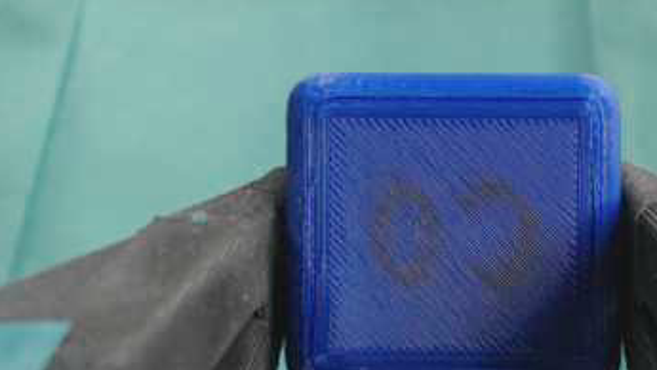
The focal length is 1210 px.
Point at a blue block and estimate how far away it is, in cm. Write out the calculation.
Pixel: (454, 201)
Edge pixels: (289, 232), (615, 235)
Size in pixels = √((615 − 289)² + (235 − 232)²) = 326 px
Physical size ≈ 4.0 cm
Distance = focal length × physical size / size in pixels = 1210 × 4.0 / 326 = 14.8 cm
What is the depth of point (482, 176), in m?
0.15
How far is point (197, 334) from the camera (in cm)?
12.1
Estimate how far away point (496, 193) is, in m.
0.15
